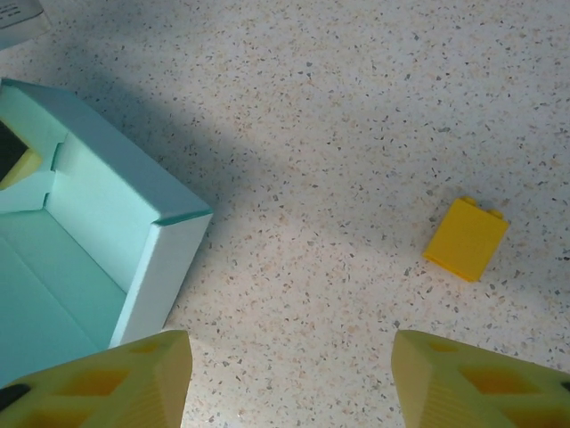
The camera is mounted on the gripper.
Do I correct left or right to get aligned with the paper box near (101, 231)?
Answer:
Pretty sure it's left.
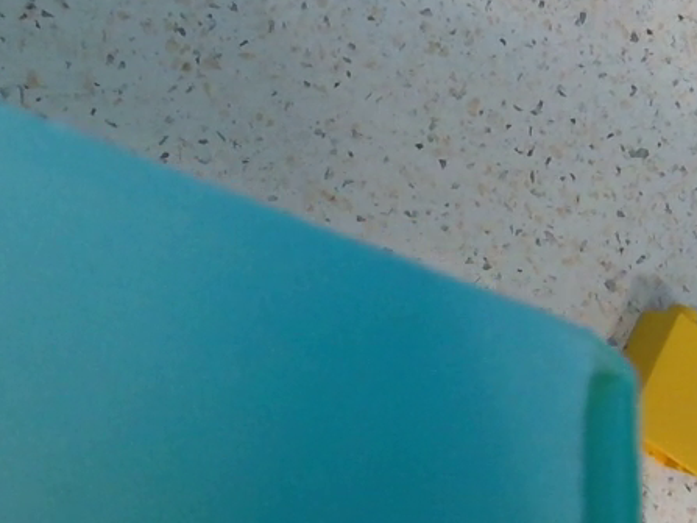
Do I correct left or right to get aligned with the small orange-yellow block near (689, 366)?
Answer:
Pretty sure it's right.
